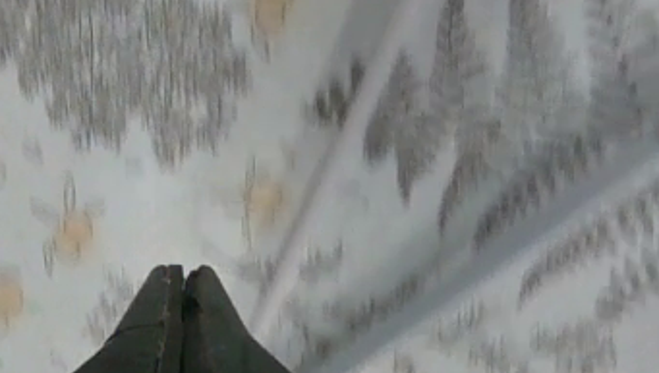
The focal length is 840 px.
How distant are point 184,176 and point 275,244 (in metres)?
0.034

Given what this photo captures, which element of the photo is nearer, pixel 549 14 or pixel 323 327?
pixel 549 14

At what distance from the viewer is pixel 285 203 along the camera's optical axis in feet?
0.817

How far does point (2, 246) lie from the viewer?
0.848ft

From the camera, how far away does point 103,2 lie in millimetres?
237

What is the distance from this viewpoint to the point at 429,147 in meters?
0.241

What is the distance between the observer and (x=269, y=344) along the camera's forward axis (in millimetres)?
260

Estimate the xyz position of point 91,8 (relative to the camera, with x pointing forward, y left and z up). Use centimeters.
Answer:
(23.7, 7.0, 5.2)

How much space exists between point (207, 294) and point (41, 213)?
0.490 feet

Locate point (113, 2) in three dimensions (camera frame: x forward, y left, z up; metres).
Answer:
(0.237, 0.063, 0.054)

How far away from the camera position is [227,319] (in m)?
0.114

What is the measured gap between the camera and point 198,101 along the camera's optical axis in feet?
0.793

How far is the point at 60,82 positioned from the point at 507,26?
0.128 m

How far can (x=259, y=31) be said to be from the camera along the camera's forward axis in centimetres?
23.6

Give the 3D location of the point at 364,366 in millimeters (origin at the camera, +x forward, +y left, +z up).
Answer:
(260, -9, -55)

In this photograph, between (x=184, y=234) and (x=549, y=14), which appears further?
(x=184, y=234)

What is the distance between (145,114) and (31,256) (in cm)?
6.2

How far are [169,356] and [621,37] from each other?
0.174 m

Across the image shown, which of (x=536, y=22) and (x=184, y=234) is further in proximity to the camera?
(x=184, y=234)

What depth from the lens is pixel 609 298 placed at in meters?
0.249

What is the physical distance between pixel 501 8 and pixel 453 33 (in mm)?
14
